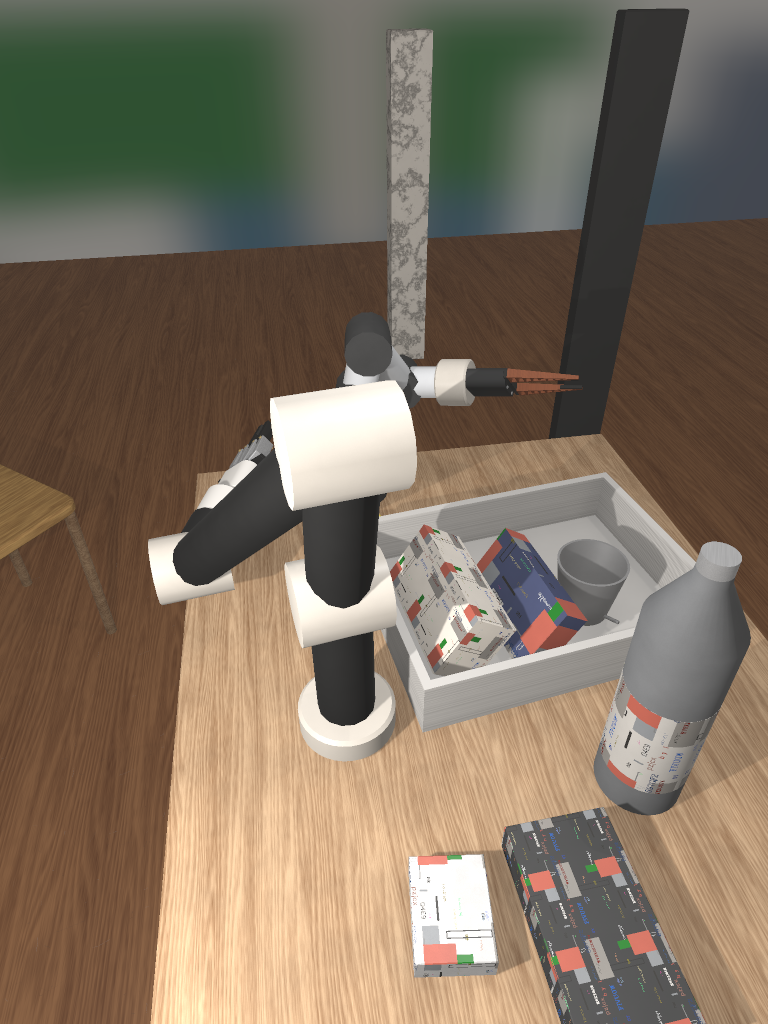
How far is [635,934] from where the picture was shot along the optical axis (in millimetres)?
575

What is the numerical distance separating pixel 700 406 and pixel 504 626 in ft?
8.508

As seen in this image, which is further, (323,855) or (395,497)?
(395,497)

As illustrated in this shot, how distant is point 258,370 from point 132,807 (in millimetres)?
2205

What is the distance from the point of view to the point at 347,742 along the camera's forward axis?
28.56 inches

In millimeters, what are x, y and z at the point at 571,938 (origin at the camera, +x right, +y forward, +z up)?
(156, 573, -355)

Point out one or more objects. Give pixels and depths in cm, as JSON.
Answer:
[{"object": "cup", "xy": [592, 570], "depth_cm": 92.0}, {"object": "bottle", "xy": [673, 683], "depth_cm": 57.7}]

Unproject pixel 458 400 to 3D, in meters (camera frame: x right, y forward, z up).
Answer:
(0.117, 1.077, 0.174)

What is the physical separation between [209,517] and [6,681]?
4.869ft

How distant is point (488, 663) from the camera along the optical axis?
0.847 metres

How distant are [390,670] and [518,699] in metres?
0.157

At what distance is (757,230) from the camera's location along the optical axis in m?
5.046

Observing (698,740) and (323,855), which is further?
(323,855)

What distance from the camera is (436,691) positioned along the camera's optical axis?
0.735 metres

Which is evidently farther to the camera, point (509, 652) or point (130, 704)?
point (130, 704)

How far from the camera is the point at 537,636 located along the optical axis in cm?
80.4

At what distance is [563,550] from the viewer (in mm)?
891

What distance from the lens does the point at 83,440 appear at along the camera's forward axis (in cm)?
280.9
